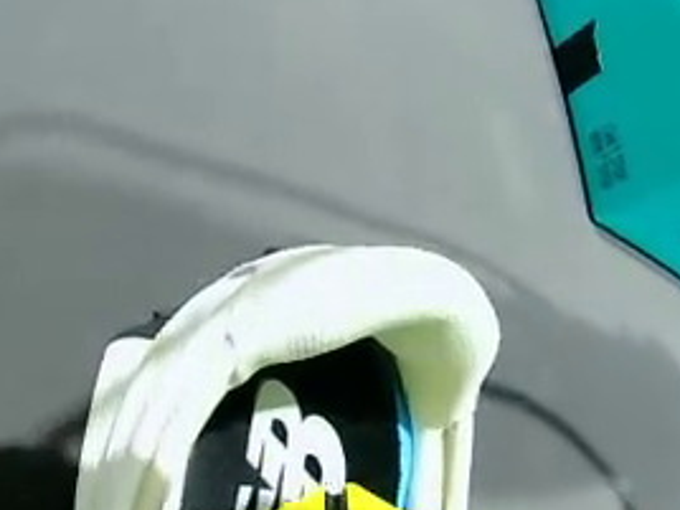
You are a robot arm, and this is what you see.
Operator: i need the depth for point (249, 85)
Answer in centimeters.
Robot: 24.7 centimeters
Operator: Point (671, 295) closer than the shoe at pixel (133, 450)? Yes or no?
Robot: No
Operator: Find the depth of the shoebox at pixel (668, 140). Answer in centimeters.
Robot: 30.9 centimeters
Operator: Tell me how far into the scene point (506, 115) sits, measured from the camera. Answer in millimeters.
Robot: 349 millimeters
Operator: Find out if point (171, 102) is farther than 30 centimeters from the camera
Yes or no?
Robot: No
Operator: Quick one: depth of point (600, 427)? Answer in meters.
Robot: 0.284 meters
